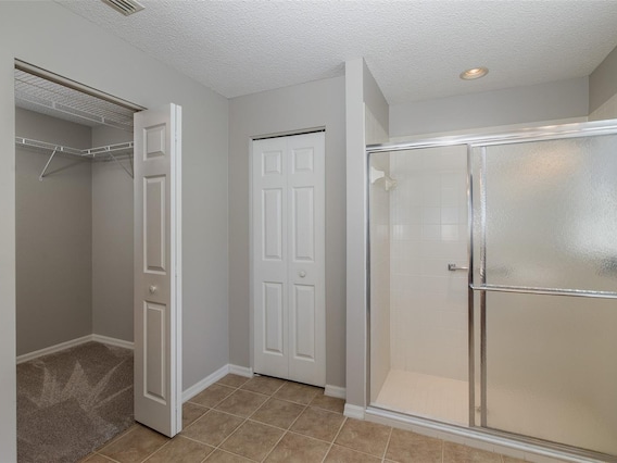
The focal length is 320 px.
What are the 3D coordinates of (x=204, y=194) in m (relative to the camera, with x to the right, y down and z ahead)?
(-0.87, -0.32, 2.72)

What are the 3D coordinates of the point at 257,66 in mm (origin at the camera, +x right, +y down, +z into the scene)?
(-373, -1219, 2386)

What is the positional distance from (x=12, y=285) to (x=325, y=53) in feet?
7.27

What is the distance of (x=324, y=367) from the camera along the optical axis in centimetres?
266

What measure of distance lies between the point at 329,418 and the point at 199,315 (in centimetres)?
129

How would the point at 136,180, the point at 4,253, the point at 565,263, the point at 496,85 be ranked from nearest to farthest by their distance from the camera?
the point at 4,253 < the point at 565,263 < the point at 136,180 < the point at 496,85

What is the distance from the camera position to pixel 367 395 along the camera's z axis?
7.47ft

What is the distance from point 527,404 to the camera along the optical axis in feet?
6.27

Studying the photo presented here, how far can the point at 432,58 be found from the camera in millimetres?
2216

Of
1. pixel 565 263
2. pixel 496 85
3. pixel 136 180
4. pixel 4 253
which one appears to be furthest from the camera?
pixel 496 85

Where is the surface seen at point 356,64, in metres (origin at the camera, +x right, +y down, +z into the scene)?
(0.34, -1.17, 2.25)

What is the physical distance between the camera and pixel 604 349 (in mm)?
1758

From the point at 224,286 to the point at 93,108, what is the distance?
1848 millimetres

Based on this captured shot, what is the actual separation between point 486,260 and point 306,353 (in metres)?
1.59

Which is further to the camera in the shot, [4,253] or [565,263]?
[565,263]

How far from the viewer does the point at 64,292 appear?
3.55 m

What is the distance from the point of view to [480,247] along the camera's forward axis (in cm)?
201

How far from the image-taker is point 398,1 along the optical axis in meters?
1.67

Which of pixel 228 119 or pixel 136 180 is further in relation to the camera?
pixel 228 119

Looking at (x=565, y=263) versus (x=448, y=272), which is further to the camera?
(x=448, y=272)

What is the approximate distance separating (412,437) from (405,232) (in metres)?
1.63

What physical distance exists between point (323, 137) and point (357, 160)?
0.54m

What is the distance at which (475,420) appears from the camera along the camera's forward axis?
201cm
